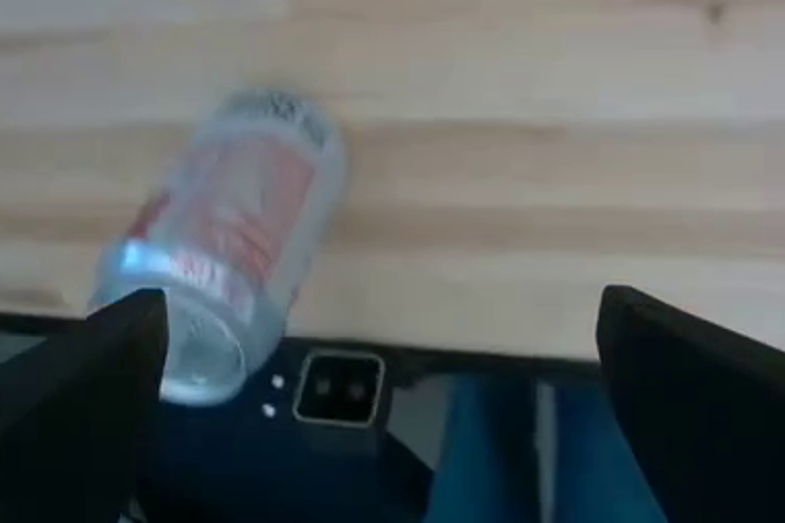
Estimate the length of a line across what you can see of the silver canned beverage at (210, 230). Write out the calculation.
Actual size: about 5.7 cm
Edge pixels: (158, 191), (295, 294)
Apparent size = sqrt((295 - 158)^2 + (294 - 191)^2) = 171 px
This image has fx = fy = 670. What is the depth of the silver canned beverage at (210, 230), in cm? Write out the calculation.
Depth = focal length * actual size / apparent size = 670 * 5.7 / 171 = 22.3 cm
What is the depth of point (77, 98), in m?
0.32
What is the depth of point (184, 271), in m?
0.20
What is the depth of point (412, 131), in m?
0.28
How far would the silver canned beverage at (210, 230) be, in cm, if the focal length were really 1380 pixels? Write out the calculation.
Depth = focal length * actual size / apparent size = 1380 * 5.7 / 171 = 46.0 cm
